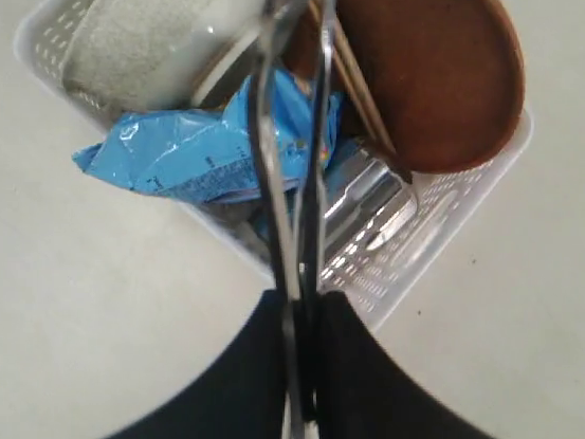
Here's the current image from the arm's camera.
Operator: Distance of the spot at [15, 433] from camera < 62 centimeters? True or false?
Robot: True
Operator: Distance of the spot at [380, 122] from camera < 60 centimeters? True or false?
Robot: True
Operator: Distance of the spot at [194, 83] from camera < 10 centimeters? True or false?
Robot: False
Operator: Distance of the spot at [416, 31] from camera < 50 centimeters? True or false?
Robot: True
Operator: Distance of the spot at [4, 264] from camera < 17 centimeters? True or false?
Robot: False
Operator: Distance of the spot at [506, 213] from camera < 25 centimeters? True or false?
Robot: False
